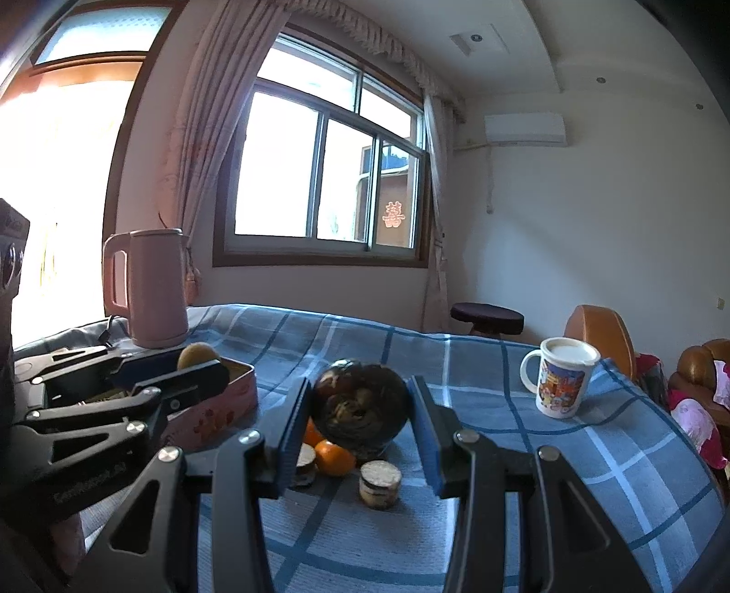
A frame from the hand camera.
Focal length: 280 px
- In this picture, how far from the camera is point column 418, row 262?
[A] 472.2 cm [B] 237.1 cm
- [B]
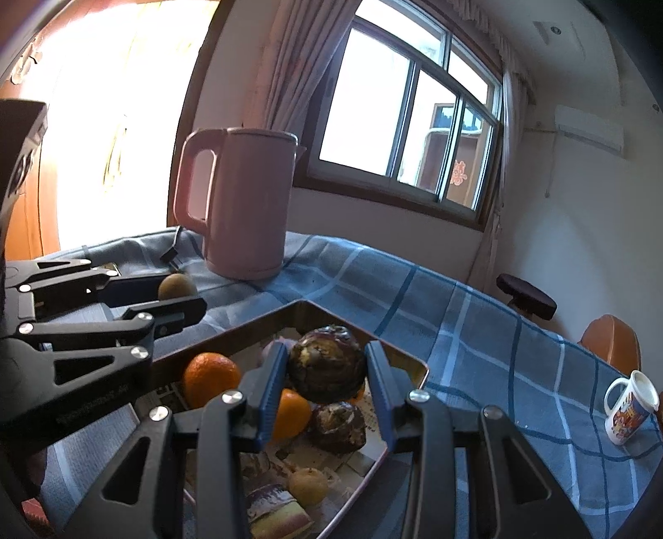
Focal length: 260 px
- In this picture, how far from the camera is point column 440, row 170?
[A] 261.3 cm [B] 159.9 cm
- [B]
